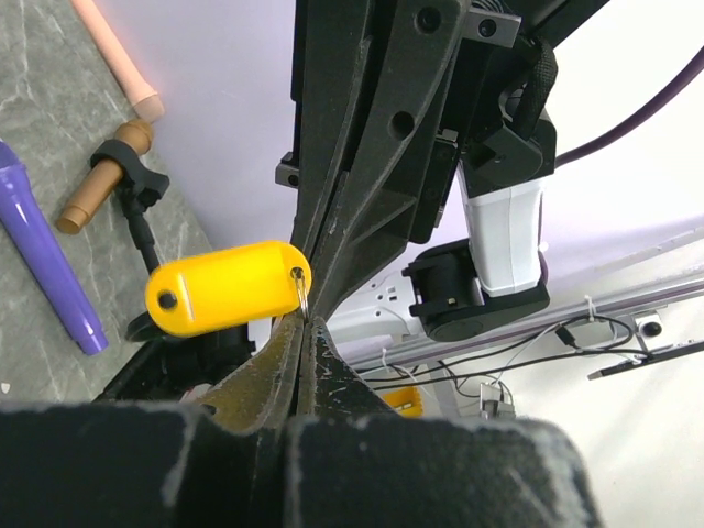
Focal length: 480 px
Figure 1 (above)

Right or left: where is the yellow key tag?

left

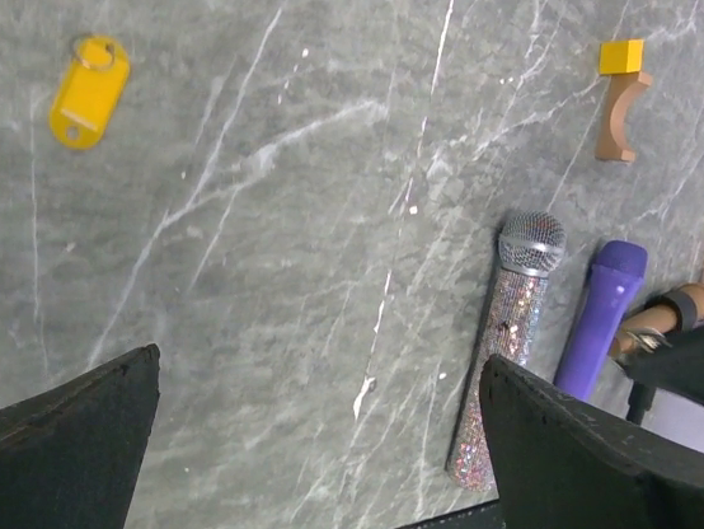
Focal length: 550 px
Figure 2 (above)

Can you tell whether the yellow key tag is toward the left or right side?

left

